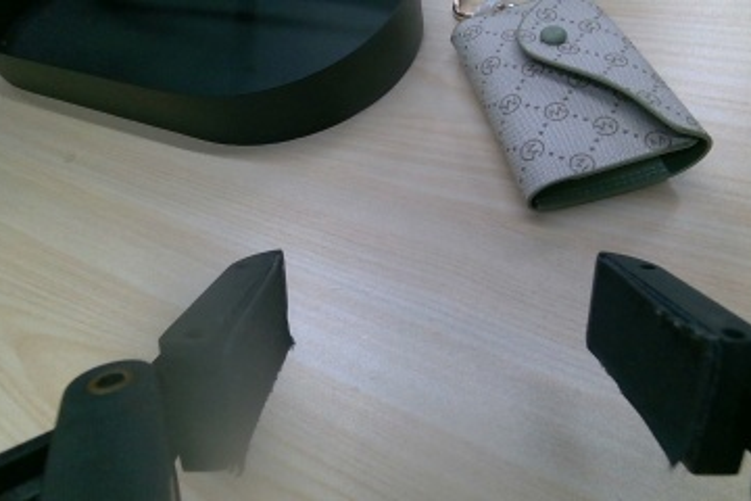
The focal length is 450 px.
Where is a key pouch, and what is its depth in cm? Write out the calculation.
Location: (595, 130)
Edge pixels: (494, 132), (645, 60)
Size in the image = sqrt((645 - 494)^2 + (132 - 60)^2) = 167 px
Real size: about 6.0 cm
Distance = focal length * real size / size in the image = 450 * 6.0 / 167 = 16.2 cm
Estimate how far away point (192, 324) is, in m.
0.070
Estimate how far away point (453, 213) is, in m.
0.173
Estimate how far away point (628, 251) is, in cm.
15.5
